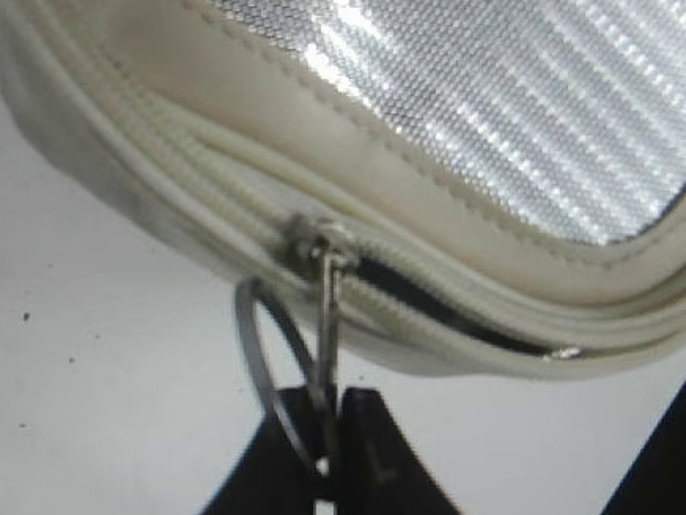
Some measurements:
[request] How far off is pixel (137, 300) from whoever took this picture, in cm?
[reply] about 23.8 cm
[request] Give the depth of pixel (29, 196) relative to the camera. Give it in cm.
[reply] about 22.4 cm
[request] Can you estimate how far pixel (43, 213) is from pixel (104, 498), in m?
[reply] about 0.089 m
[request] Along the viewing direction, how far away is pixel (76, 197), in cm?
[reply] about 22.9 cm
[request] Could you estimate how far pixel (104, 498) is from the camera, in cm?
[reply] about 23.8 cm
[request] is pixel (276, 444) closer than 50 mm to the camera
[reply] no
